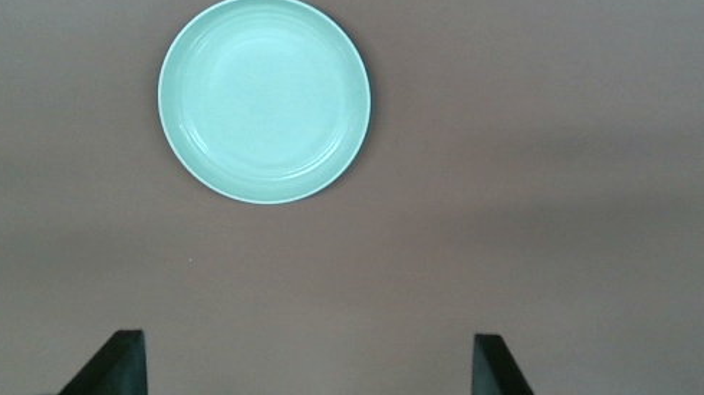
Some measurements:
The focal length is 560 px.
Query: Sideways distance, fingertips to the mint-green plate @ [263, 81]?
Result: Just about 2.8 inches to the left.
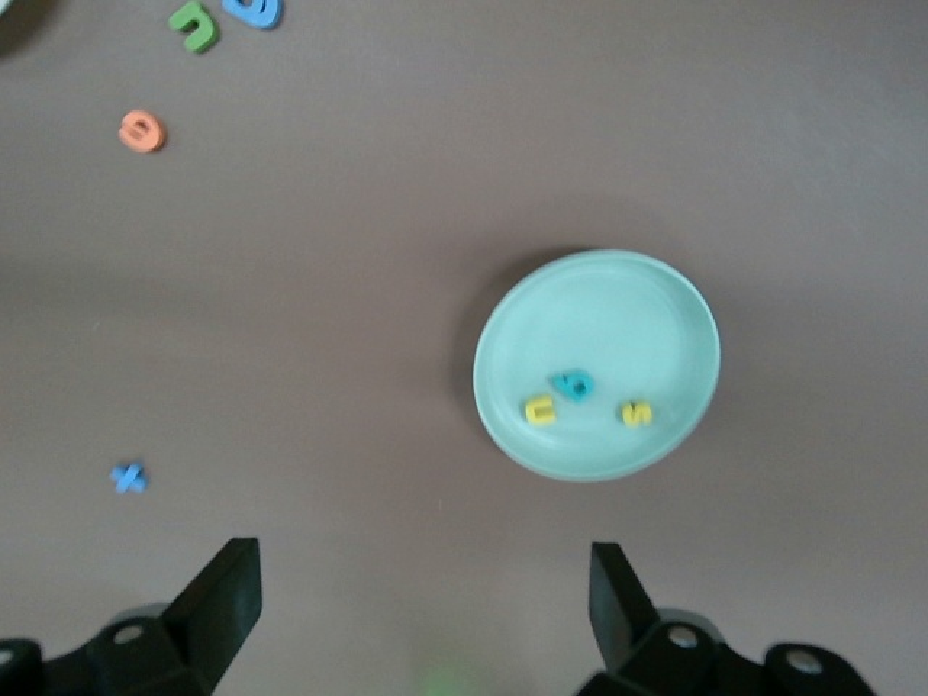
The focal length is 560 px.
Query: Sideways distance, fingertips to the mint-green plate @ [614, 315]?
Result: Just about 5.2 inches to the right.
